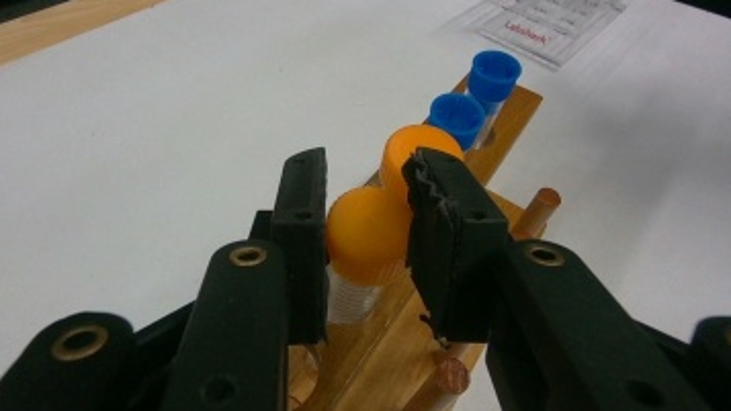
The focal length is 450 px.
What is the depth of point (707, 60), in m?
0.391
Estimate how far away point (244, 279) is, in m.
0.064
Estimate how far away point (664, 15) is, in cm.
44.3
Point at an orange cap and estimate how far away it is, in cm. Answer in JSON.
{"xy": [367, 223], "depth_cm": 9.0}
